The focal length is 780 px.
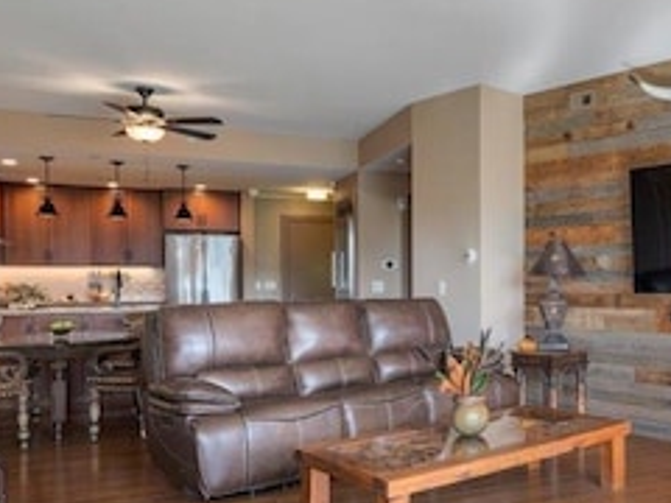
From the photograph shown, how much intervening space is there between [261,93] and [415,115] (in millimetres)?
1208

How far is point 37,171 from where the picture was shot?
949 cm

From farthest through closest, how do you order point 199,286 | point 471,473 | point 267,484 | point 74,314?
point 199,286 → point 74,314 → point 267,484 → point 471,473

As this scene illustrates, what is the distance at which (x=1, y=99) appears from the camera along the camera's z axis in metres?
7.18

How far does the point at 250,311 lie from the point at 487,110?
2435 mm

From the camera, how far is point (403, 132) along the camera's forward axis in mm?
6860

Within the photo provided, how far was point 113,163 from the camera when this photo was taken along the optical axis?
867 centimetres

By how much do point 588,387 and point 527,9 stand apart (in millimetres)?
2788

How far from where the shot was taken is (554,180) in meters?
5.79

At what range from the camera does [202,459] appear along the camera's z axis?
4.01 metres

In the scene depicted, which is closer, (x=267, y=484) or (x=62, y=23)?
(x=267, y=484)

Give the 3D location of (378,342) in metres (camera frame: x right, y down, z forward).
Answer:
(0.32, 0.59, 5.12)

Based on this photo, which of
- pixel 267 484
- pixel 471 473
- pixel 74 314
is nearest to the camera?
pixel 471 473

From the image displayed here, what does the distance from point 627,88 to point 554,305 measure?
5.37 ft

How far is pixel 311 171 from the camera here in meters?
8.58

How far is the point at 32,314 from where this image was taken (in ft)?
25.5

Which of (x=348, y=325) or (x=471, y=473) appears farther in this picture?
(x=348, y=325)

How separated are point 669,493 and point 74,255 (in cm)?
798

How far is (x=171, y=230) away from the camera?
1031 centimetres

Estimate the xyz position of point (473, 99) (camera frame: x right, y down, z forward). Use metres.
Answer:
(1.08, -1.16, 5.93)

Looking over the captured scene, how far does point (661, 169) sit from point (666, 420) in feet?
5.62

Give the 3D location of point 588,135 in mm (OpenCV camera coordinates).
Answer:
(1868, -863, 5506)

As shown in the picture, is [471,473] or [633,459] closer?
[471,473]
